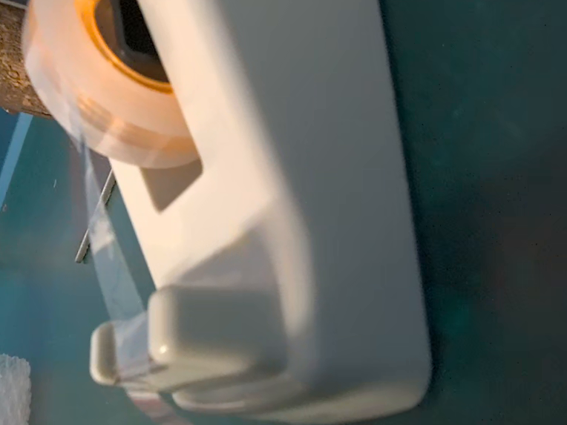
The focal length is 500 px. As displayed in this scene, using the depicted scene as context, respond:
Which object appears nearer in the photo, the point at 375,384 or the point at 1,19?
the point at 375,384

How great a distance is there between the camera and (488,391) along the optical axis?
0.268 feet

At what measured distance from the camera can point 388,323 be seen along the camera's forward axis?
7.9cm

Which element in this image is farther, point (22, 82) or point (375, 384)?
point (22, 82)

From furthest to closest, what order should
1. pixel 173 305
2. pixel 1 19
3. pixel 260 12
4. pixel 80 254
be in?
pixel 80 254 → pixel 1 19 → pixel 260 12 → pixel 173 305

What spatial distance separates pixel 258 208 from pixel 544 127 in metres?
0.042

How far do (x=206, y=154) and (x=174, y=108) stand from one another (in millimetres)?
14

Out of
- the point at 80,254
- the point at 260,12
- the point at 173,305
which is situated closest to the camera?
the point at 173,305

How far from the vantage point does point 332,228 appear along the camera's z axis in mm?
78

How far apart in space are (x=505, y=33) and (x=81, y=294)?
0.231m

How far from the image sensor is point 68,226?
0.301 m

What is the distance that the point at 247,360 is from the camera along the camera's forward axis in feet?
0.227

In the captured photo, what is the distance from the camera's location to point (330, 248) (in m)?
0.077

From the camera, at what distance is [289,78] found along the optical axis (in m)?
0.086

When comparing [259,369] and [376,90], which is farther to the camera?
[376,90]

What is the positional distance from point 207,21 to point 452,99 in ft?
0.145

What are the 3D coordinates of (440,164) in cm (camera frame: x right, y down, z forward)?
(2.6, -0.8, 9.6)

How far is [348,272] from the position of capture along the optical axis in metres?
0.078

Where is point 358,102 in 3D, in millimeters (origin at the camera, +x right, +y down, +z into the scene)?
(12, -18, 93)

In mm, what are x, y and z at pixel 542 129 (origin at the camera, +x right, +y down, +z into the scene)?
(36, -11, 83)

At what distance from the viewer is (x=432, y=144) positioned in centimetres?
9.7

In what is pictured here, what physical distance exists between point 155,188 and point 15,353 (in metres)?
0.362
